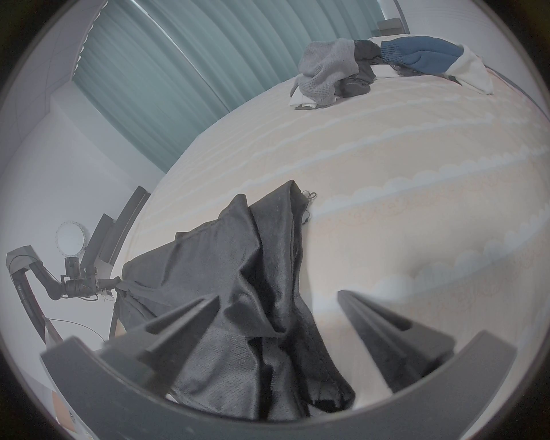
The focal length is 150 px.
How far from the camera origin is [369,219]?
10.2cm

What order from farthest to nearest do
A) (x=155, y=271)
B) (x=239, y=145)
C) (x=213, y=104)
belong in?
1. (x=213, y=104)
2. (x=239, y=145)
3. (x=155, y=271)

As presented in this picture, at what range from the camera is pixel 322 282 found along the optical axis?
9.7 centimetres

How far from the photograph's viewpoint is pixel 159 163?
77.45 inches

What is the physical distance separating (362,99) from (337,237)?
0.279 meters

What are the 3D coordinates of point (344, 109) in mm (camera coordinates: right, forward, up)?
(120, 205, 191)

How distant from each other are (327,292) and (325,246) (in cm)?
3.4

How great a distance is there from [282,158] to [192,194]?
24.2cm

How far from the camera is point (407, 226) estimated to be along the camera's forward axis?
8.4cm

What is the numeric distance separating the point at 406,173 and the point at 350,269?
0.328 feet

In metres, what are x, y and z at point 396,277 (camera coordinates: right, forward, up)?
(0.076, 0.073, -0.036)

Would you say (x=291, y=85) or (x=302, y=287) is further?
(x=291, y=85)

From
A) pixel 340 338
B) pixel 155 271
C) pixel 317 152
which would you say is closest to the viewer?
pixel 340 338

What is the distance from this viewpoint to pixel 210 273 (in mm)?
145

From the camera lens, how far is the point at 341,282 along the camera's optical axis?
0.295 feet

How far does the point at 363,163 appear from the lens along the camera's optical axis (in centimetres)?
13.1

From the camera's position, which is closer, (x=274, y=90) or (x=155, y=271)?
(x=155, y=271)

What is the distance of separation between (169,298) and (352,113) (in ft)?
1.245

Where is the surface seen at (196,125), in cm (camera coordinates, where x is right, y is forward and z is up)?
(-91.5, 143.1, 111.5)

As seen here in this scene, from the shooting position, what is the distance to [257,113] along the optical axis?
476 millimetres

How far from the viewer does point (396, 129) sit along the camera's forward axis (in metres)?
0.130

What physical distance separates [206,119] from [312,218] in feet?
6.092

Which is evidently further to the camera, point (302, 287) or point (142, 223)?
point (142, 223)
